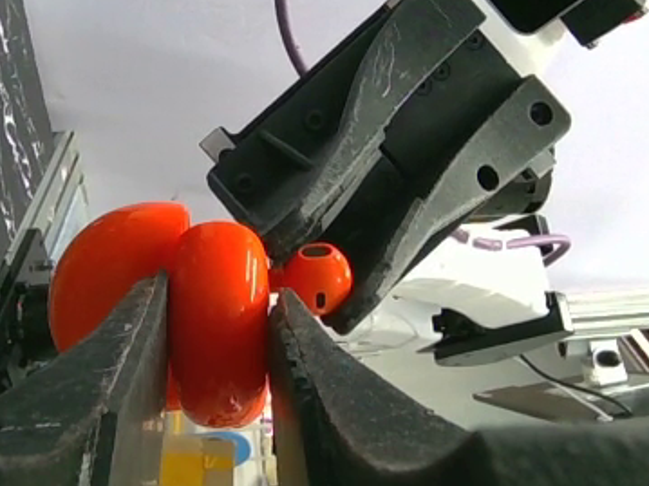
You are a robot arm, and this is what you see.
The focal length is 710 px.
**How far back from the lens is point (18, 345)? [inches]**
20.1 in

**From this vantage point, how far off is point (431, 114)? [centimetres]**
24.1 cm

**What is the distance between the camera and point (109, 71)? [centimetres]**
71.7 cm

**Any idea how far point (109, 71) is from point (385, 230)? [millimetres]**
605 mm

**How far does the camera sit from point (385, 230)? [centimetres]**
19.2 cm

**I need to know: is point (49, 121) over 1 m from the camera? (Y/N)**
N

